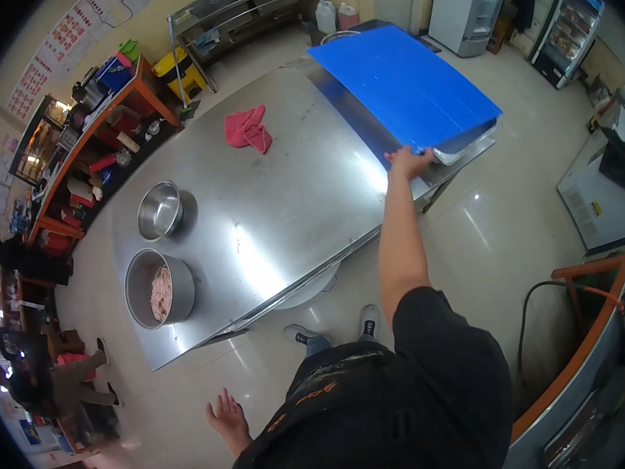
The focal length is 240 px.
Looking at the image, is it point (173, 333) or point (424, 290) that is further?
point (173, 333)

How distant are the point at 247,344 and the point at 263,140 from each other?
1330 mm

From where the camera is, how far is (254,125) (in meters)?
0.759

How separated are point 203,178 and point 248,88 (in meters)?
0.446

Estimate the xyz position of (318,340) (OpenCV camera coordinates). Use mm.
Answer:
(28, 590, 1249)

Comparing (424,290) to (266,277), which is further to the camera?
(266,277)

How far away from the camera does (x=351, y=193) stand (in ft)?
2.130

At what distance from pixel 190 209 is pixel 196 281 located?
0.245 meters

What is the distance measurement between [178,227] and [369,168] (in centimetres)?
66.9

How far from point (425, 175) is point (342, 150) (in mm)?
256

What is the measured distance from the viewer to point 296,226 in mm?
661

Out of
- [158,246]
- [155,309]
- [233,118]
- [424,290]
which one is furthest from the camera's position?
[233,118]

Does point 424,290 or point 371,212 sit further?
point 371,212

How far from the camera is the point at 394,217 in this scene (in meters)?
0.435

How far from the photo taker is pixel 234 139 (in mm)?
770

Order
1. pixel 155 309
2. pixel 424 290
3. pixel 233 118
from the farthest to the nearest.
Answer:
pixel 233 118 → pixel 155 309 → pixel 424 290

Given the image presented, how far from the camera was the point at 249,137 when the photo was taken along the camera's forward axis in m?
0.752

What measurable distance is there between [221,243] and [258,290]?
0.616 ft

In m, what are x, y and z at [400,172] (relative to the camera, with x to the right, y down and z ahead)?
(0.182, -0.130, 0.464)

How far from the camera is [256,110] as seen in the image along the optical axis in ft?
2.609

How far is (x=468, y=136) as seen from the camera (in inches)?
20.89

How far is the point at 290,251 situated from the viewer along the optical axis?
0.652 m

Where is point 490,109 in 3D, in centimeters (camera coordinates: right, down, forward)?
(56.7, -41.1, 53.7)
